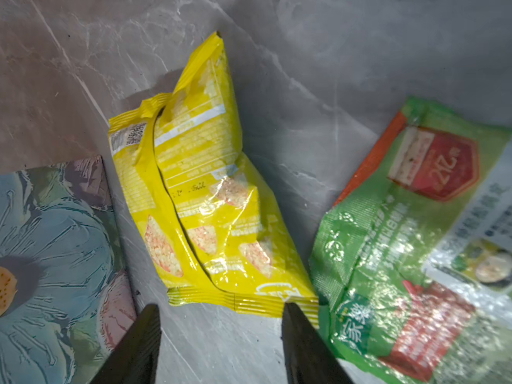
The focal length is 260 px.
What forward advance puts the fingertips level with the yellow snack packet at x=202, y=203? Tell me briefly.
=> Roughly 5.2 cm ahead of the tips.
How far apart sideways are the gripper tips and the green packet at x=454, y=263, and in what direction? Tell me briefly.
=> Something like 9.1 cm to the right.
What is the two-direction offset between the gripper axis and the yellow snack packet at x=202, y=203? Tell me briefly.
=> Just 1.1 cm to the left and 1.2 cm up.
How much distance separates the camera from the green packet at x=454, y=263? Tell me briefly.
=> 10.2 cm from the camera.
